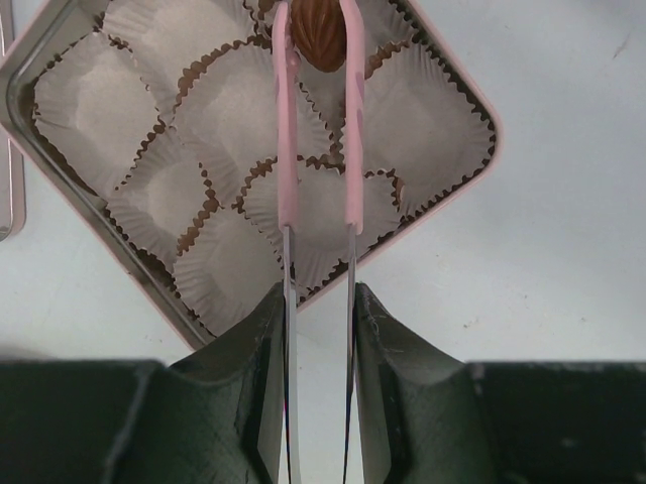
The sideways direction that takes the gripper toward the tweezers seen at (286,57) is left.
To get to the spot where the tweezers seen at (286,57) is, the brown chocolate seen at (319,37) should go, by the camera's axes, 0.5 inches to the left, 0.4 inches down and 0.2 inches back.
